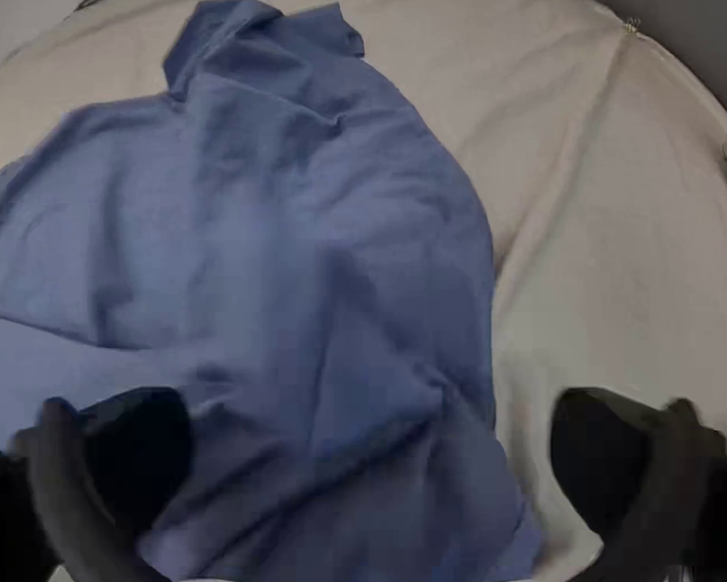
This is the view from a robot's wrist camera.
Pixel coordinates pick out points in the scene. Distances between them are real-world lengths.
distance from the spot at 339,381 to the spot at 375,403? They're about 2.3 cm apart.
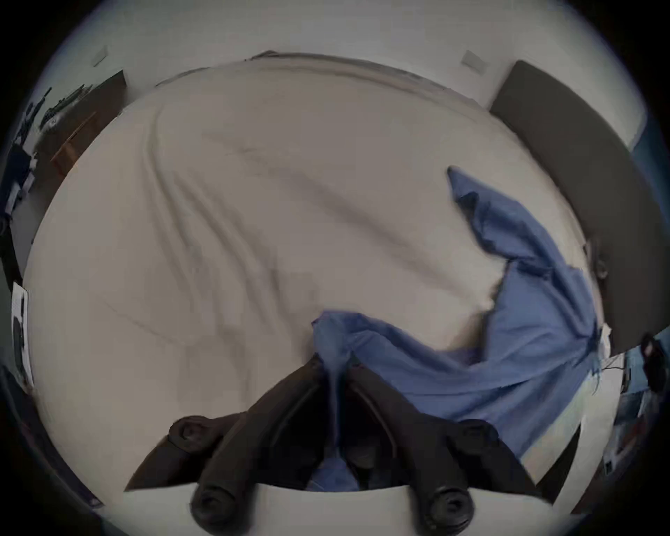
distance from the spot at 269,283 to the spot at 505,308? They're about 23.5 cm apart.
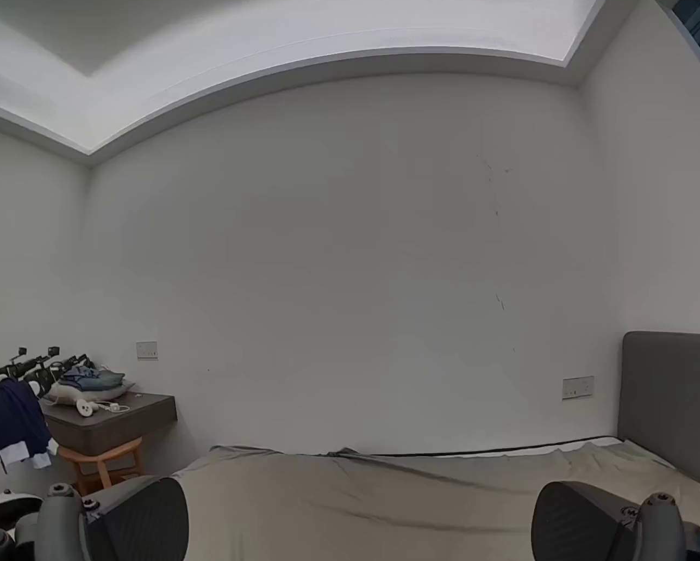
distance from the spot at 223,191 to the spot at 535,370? They're about 172.2 cm apart.
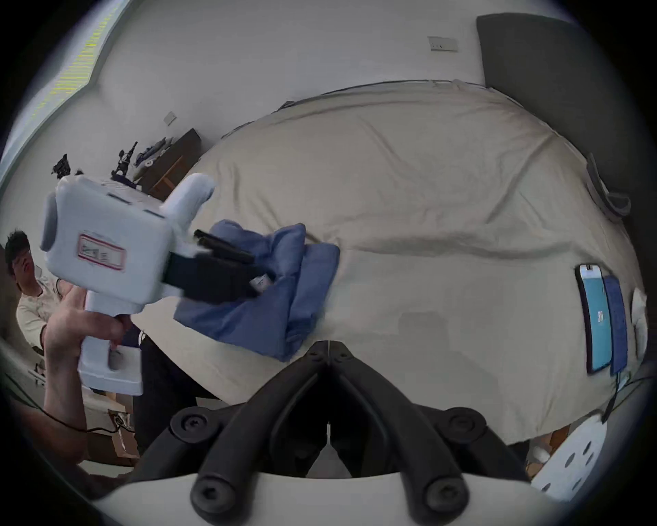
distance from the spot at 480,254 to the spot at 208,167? They're about 114.5 cm apart.
